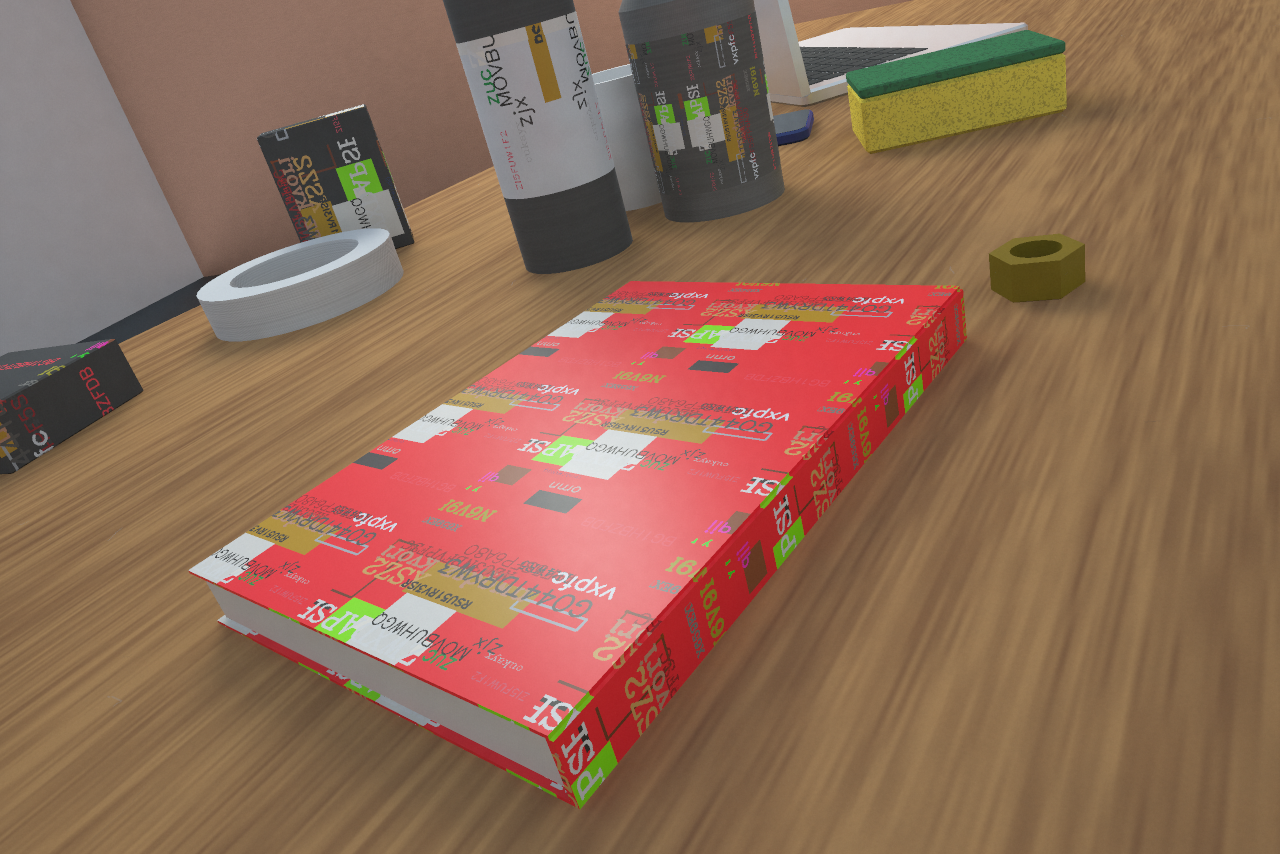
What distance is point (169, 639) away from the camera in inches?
9.54

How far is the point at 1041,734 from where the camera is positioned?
151 millimetres

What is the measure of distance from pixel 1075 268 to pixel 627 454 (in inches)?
6.69

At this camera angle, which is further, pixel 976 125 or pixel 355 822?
pixel 976 125

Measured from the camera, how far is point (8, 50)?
3.42 meters

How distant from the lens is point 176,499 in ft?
1.06

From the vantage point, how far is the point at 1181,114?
44.4 centimetres

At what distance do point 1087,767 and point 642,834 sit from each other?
7.3 cm

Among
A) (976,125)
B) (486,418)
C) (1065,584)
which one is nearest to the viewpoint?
(1065,584)

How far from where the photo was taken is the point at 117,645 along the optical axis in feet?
0.81

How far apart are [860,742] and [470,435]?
5.94 inches

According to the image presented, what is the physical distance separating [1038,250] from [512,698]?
24.4cm

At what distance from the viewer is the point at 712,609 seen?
0.19 metres

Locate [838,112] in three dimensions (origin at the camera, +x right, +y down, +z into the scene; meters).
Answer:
(0.144, -0.228, 0.651)

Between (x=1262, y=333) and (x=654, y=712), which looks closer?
(x=654, y=712)

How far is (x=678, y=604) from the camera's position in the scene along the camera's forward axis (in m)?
0.18

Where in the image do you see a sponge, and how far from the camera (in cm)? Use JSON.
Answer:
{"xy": [957, 90], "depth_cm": 50.0}

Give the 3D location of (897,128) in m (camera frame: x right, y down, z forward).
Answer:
(0.147, -0.171, 0.512)
